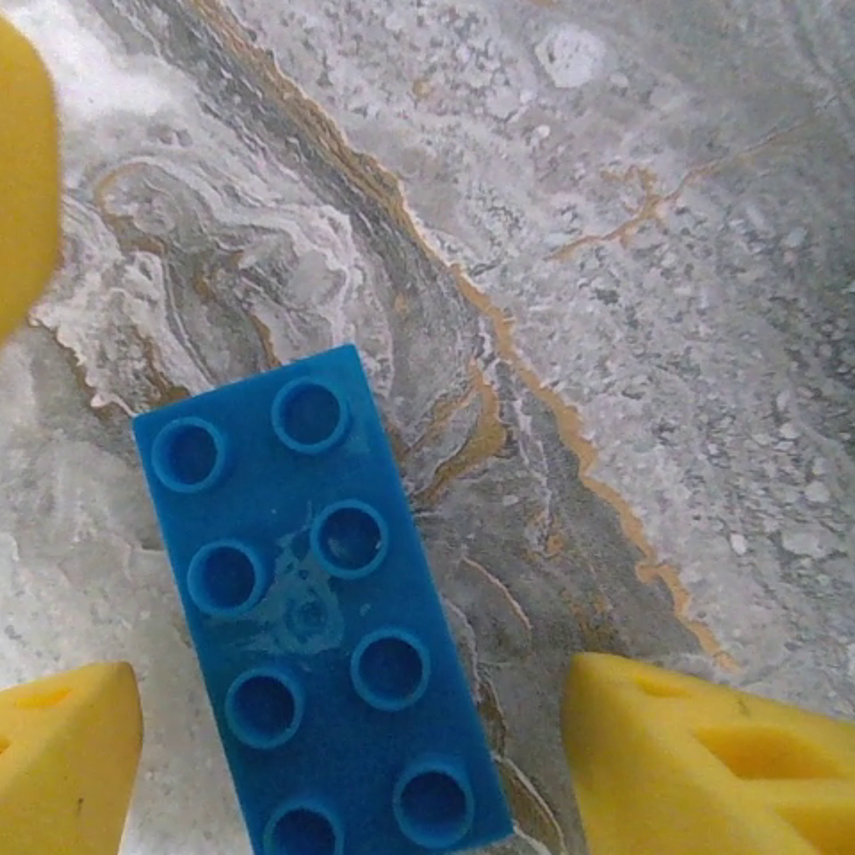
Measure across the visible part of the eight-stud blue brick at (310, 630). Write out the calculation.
Physical span ≈ 3.1 cm
Opposite edges: (201, 667), (436, 589)
Span in pixels = sqrt((436 - 201)^2 + (667 - 589)^2) = 248 px
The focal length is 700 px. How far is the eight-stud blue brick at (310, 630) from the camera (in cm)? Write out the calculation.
Depth = focal length * physical span / span in pixels = 700 * 3.1 / 248 = 8.8 cm
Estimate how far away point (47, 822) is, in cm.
6.7
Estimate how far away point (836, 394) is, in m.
0.102
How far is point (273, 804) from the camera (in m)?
0.084
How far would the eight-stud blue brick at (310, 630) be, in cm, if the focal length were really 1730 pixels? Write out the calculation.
Depth = focal length * physical span / span in pixels = 1730 * 3.1 / 248 = 21.6 cm
